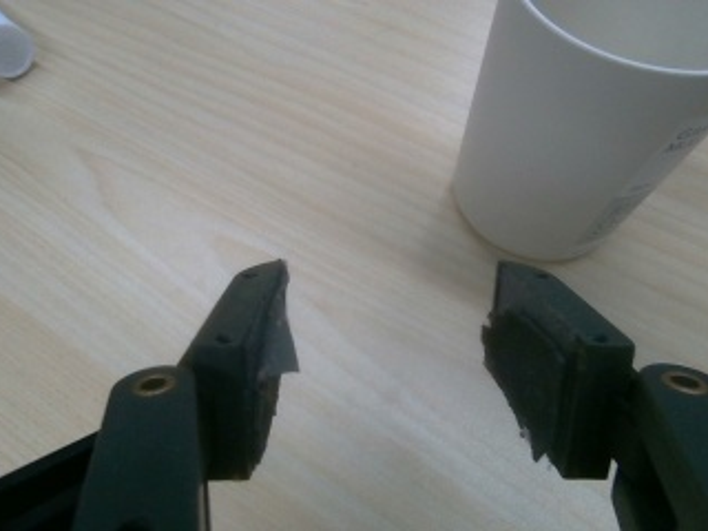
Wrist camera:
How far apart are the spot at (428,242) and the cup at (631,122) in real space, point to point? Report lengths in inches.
3.4
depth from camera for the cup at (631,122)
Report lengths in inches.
5.1
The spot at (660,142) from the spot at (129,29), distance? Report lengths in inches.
10.4
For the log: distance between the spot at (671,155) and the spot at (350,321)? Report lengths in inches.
4.6
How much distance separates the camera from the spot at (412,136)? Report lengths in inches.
8.8
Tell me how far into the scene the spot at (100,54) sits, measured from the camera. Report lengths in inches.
10.0
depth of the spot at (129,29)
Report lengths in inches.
10.4
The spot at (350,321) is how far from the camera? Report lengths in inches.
7.1
